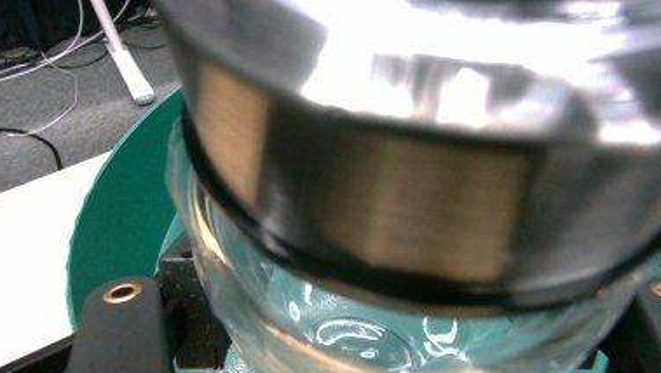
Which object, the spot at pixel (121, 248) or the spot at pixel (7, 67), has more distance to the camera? The spot at pixel (7, 67)
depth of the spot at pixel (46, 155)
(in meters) 1.182 m
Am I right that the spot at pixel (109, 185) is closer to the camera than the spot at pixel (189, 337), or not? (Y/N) N
